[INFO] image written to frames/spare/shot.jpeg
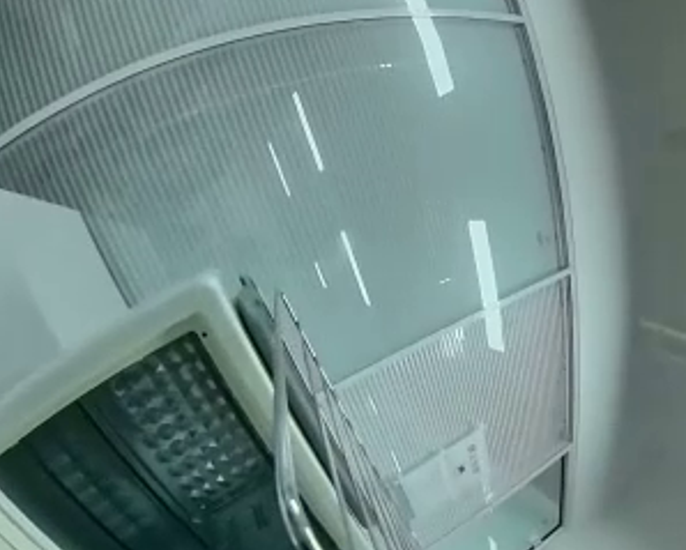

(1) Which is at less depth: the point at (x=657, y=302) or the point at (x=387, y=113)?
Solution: Pretty sure it's the point at (x=387, y=113).
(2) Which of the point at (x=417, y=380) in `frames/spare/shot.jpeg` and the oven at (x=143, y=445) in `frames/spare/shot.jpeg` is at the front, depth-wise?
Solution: Pretty sure it's the oven at (x=143, y=445) in `frames/spare/shot.jpeg`.
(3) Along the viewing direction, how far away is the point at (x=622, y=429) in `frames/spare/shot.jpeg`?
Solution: 1.77 metres, roughly.
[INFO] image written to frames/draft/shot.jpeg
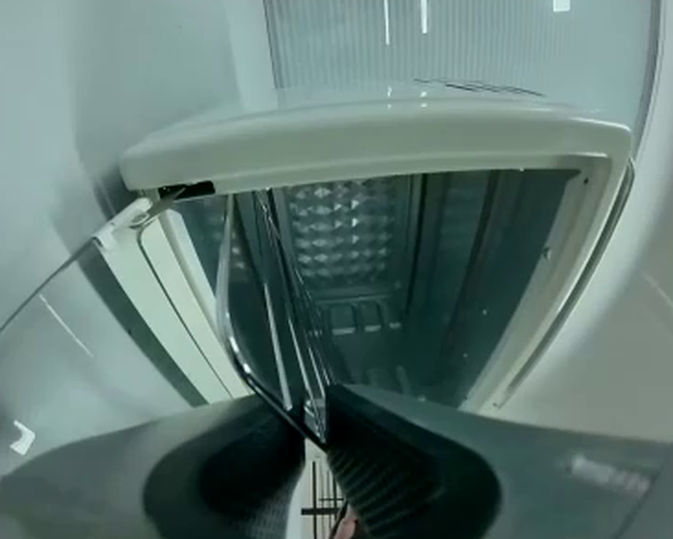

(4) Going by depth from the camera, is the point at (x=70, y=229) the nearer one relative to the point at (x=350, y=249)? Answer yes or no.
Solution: yes
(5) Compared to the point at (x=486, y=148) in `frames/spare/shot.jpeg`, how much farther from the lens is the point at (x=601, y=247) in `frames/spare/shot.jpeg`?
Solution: Estimated 0.25 metres.
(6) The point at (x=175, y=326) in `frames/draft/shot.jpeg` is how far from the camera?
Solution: I'd estimate 0.13 metres.
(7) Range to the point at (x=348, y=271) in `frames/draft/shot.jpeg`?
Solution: Looks like 0.46 metres.
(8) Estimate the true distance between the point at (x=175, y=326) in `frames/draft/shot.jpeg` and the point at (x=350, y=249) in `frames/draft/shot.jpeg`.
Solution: 0.32 metres
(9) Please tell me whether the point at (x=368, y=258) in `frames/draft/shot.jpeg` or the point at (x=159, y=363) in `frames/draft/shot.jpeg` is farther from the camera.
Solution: Looks like the point at (x=368, y=258) in `frames/draft/shot.jpeg`.
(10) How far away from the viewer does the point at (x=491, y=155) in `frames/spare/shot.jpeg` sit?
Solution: Maybe 1.24 metres.
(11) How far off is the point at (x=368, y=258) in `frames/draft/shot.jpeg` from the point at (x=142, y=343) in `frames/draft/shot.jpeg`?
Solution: About 0.35 metres apart.
